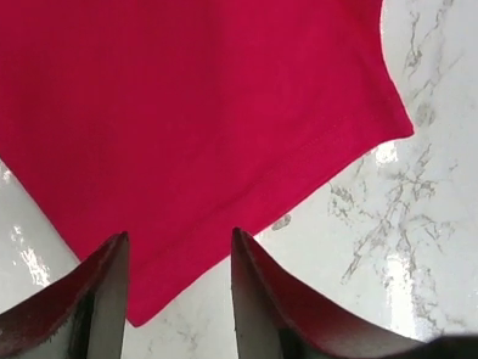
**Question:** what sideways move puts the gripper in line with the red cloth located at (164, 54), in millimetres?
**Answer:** Left by 6 millimeters

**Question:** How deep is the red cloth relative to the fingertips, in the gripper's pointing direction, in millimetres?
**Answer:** ~86 millimeters

